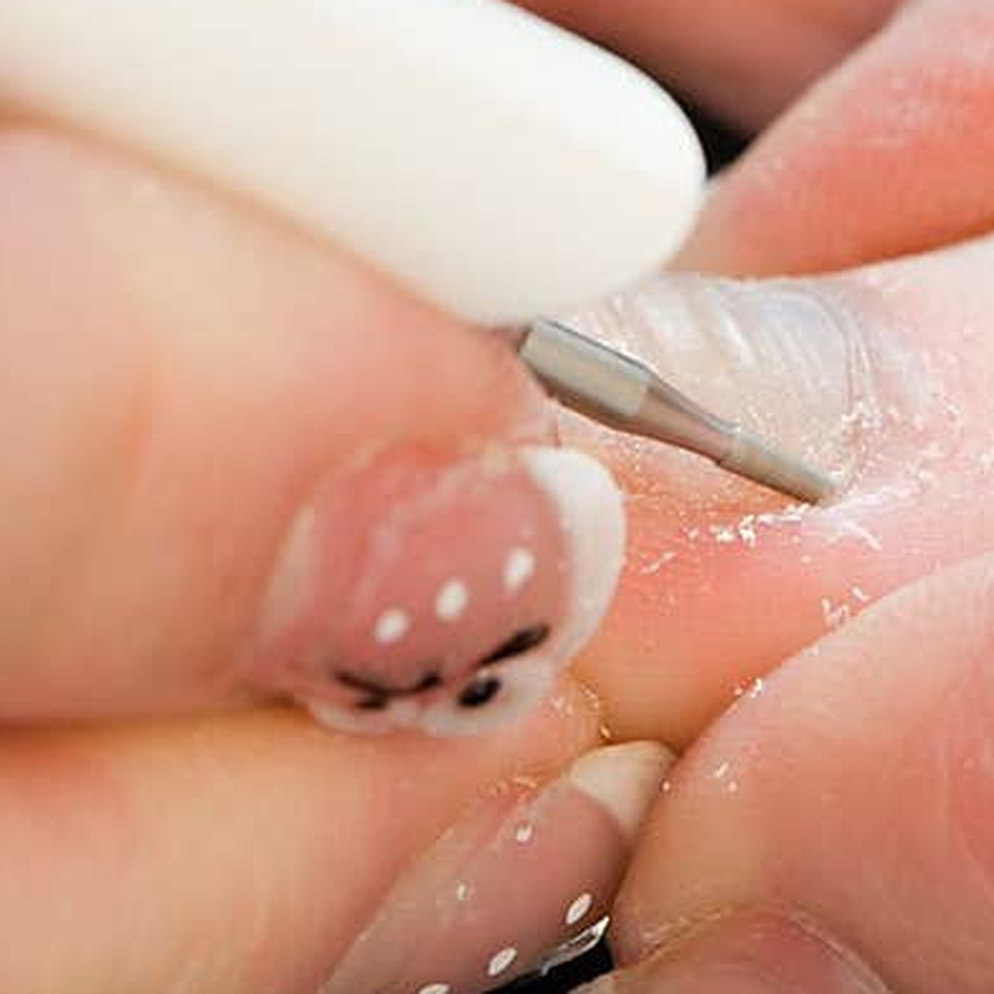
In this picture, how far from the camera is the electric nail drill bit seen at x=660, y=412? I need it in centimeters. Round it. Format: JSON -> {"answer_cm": 18}
